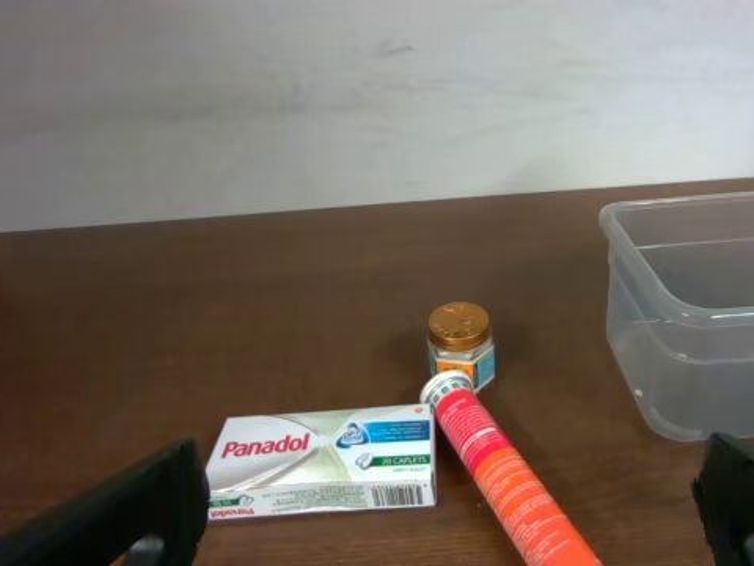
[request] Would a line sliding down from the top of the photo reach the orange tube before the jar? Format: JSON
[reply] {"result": "no"}
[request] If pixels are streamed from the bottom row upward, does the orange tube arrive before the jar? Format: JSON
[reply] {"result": "yes"}
